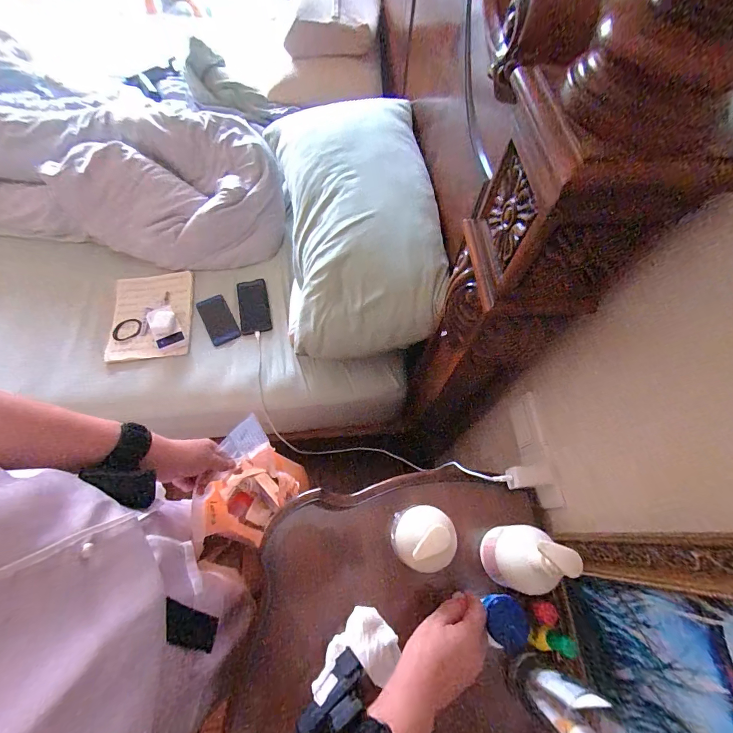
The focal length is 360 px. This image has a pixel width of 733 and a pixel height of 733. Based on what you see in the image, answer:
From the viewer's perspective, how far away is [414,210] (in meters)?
0.66

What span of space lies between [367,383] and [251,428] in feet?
0.96

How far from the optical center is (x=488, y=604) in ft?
1.44

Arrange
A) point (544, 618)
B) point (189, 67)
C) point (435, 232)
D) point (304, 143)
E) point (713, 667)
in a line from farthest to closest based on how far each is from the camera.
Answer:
point (189, 67), point (304, 143), point (435, 232), point (544, 618), point (713, 667)

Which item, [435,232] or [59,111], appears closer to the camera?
[435,232]

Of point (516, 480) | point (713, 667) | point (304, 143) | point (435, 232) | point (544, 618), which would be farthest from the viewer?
point (304, 143)

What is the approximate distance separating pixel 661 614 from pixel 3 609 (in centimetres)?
49.3

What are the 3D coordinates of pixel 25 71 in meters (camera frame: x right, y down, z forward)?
(-0.950, -0.821, 0.993)

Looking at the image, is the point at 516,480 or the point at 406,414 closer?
the point at 516,480

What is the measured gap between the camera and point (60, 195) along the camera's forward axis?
862 millimetres

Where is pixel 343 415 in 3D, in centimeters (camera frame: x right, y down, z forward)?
(-5.6, 11.8, 86.7)

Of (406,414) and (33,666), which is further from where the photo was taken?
(406,414)

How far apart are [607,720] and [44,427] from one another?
0.65m

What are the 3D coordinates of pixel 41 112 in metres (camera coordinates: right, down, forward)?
(-0.783, -0.613, 0.860)

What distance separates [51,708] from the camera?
193 mm

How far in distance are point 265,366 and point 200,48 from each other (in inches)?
39.17

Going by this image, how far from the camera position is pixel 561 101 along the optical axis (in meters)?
0.26

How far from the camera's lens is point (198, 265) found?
922 millimetres

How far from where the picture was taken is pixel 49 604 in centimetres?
22.0

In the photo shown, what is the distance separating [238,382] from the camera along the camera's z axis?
822 mm

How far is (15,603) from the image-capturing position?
20.5 centimetres

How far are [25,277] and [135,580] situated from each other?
102.6cm

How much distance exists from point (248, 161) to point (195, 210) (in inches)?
7.69
